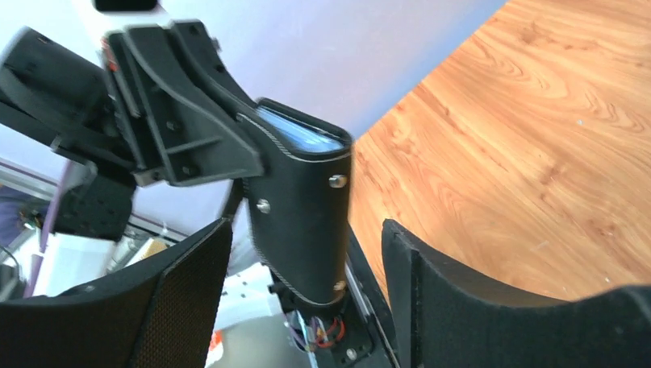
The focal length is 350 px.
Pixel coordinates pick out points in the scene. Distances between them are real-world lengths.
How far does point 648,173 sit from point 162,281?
492 millimetres

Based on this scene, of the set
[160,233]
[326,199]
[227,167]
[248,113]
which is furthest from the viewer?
[160,233]

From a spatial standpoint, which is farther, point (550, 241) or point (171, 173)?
point (550, 241)

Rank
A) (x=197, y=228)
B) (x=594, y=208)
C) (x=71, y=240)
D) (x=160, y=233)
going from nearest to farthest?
(x=71, y=240)
(x=594, y=208)
(x=160, y=233)
(x=197, y=228)

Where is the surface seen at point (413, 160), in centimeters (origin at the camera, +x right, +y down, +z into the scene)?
(15.2, -4.1, 60.5)

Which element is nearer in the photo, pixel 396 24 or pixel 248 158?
pixel 248 158

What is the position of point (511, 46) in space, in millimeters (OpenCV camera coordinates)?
(309, -229, 575)

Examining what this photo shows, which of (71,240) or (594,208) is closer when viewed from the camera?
(71,240)

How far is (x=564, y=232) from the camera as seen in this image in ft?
1.334

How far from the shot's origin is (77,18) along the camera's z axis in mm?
491

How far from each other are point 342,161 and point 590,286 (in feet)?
1.223

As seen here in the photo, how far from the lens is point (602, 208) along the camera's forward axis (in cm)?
39.3

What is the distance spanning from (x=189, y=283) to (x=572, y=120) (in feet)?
1.719

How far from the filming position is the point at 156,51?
0.655ft

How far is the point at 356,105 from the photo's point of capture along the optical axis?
709 mm

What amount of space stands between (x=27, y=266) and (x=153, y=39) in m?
0.521

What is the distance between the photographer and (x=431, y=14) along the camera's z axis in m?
0.633

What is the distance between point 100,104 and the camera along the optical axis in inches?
10.17

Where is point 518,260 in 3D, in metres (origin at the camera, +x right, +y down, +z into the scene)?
(0.235, 0.094, 0.425)

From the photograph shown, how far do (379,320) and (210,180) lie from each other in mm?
400

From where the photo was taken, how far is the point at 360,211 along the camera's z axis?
0.636 metres

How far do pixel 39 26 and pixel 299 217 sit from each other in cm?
56.6

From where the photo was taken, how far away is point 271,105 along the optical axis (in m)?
0.175
